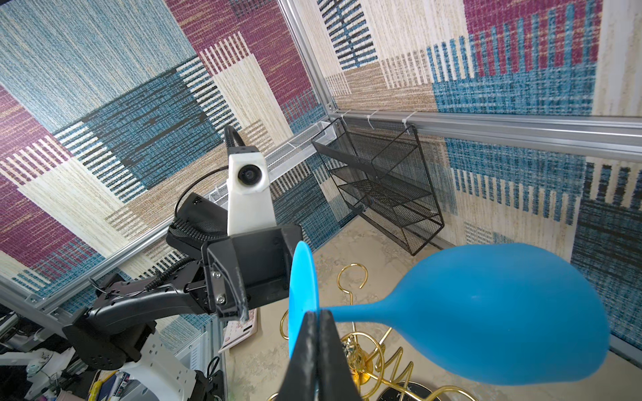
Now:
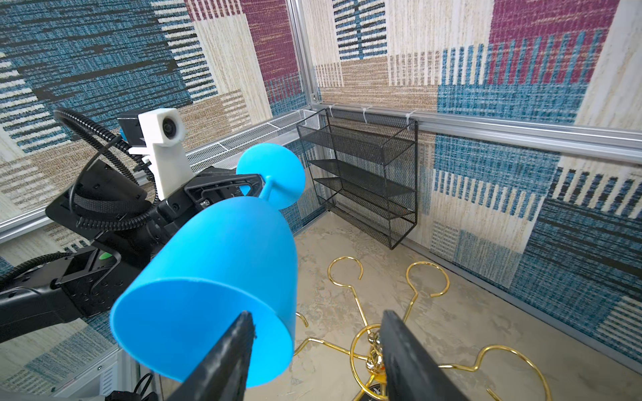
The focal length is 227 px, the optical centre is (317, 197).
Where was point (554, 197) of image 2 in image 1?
[592, 198]
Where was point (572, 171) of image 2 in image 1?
[607, 167]
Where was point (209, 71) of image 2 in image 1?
[231, 112]
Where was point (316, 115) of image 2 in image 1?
[331, 126]
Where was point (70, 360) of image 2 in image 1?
[173, 339]
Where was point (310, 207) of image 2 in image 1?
[343, 211]
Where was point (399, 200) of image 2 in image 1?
[421, 202]
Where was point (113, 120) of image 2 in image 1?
[170, 169]
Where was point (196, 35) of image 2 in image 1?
[216, 87]
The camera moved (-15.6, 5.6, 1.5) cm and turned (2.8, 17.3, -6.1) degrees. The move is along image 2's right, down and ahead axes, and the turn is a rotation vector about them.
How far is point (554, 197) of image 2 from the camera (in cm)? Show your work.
In image 1: (592, 198)
Lens distortion: small
Without the rotation = (592, 198) rotated by (-2.8, -17.3, 6.1) degrees = (464, 227)
Shift in x = 464 - 554 = -90 px
Pixels from centre = 464 - 317 = 147 px
Depth = (focal length · move right - pixels from centre · move ahead) / shift = (227 · (-15.6) - 147 · 1.5) / (-90) = (-3541.2 - 220.5) / (-90) = -3761.7 / (-90) = 41.8 cm
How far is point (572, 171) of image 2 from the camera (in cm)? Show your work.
In image 1: (607, 167)
Lens distortion: small
Without the rotation = (607, 167) rotated by (-2.8, -17.3, 6.1) degrees = (474, 204)
Shift in x = 474 - 572 = -98 px
Pixels from centre = 474 - 317 = 157 px
Depth = (focal length · move right - pixels from centre · move ahead) / shift = (227 · (-15.6) - 157 · 1.5) / (-98) = (-3541.2 - 235.5) / (-98) = -3776.7 / (-98) = 38.5 cm
